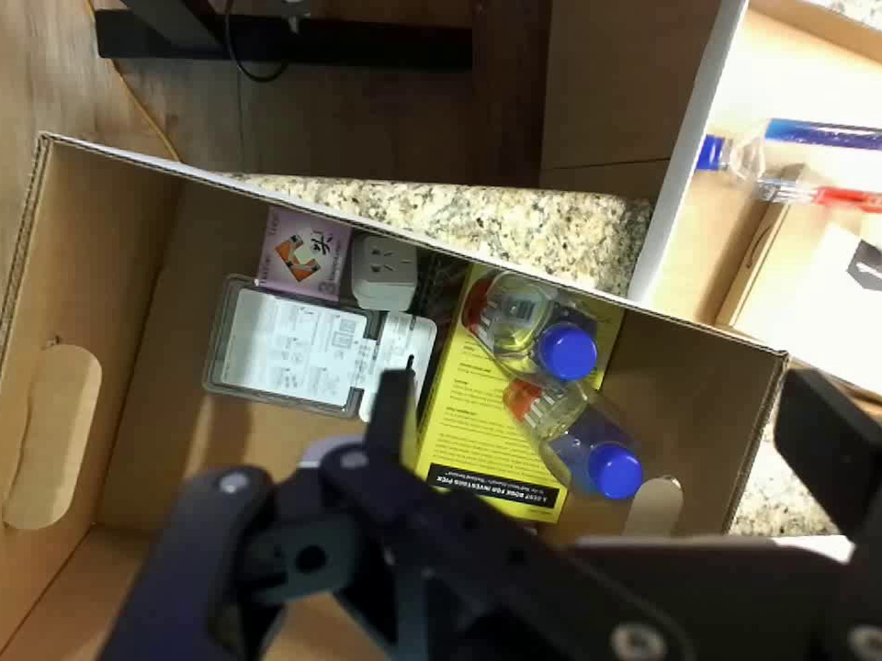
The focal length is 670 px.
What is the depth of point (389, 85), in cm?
136.9
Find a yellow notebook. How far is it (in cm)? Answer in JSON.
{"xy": [474, 455], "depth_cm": 57.9}
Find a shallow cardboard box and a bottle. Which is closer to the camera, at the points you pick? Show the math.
Shallow cardboard box: at (118, 308), depth ≈ 44.0 cm
Bottle: at (858, 159), depth ≈ 60.6 cm
Comparison: 44.0 < 60.6
Answer: shallow cardboard box
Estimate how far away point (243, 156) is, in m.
1.35
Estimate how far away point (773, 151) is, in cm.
60.5
